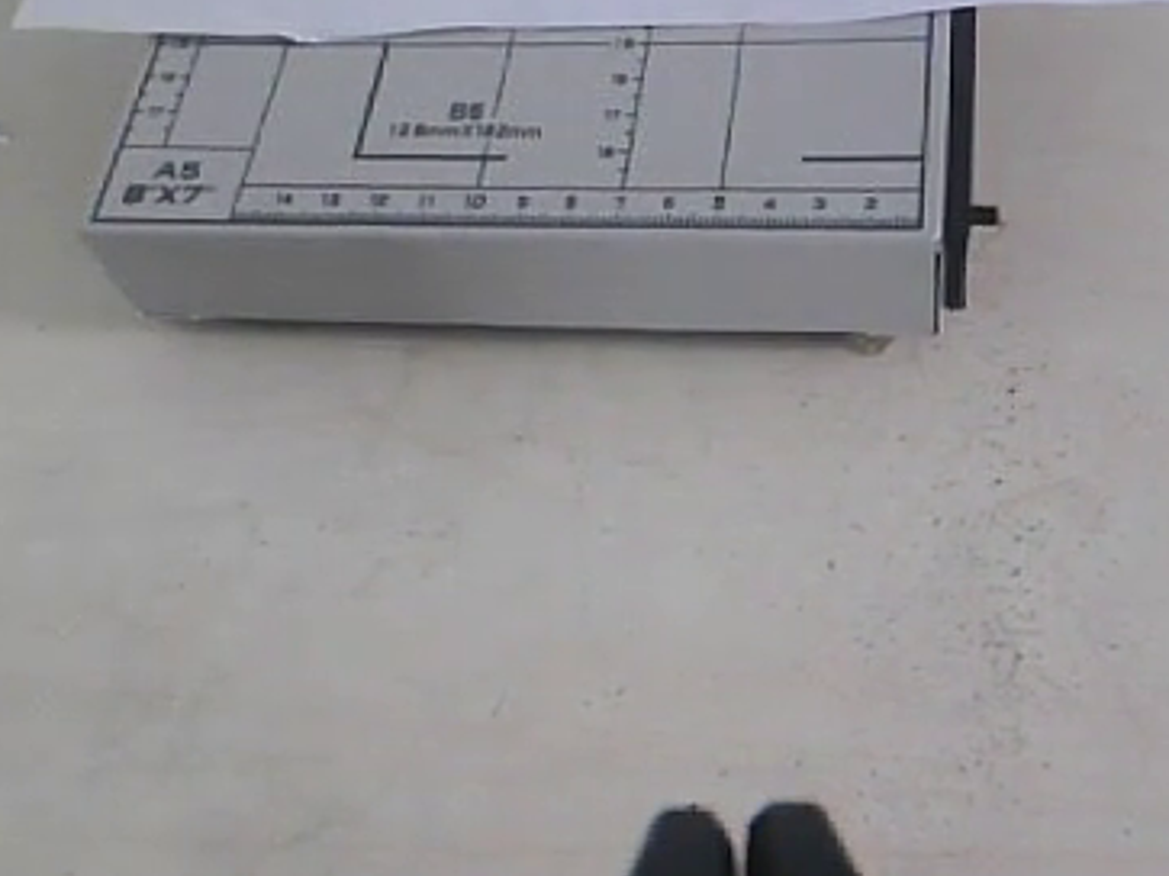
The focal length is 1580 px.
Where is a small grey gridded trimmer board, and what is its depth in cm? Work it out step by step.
Location: (681, 178)
Edge pixels: (529, 33), (529, 323)
Span in the image = 323 - 33 = 290 px
Real span ≈ 6.2 cm
Distance from the camera = focal length × real span / span in the image = 1580 × 6.2 / 290 = 33.8 cm
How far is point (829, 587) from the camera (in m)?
0.311
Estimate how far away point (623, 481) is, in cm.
32.9
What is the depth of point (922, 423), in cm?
32.8
